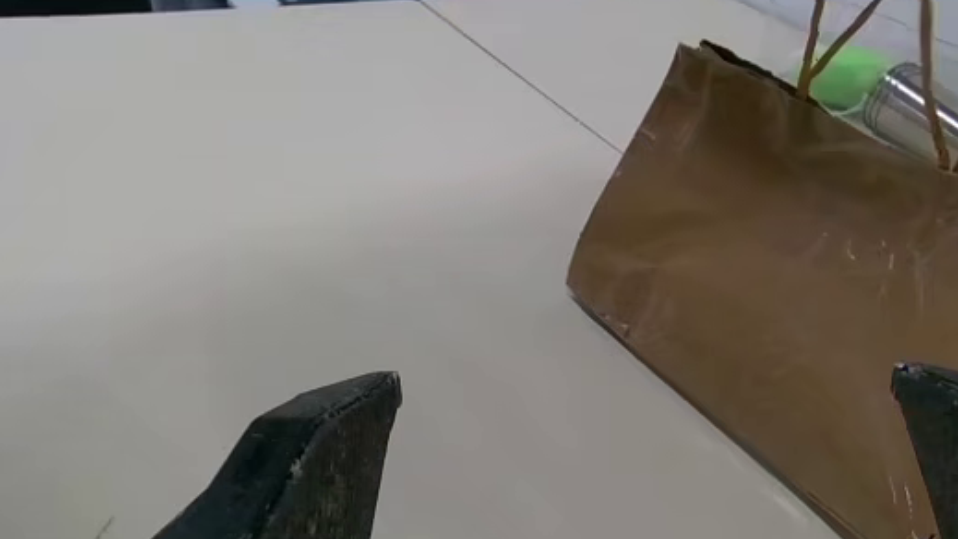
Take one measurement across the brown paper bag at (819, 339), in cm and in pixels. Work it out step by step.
True size ≈ 12.6 cm
Edges: (757, 456), (917, 158)
Apparent size = √((917 − 757)² + (456 − 158)²) = 338 px
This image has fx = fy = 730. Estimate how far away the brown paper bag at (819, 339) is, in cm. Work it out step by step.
Depth = focal length × true size / apparent size = 730 × 12.6 / 338 = 27.2 cm
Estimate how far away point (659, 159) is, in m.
0.32
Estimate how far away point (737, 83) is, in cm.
29.4
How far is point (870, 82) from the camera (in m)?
0.58
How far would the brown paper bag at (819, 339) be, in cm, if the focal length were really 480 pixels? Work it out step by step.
Depth = focal length × true size / apparent size = 480 × 12.6 / 338 = 17.9 cm
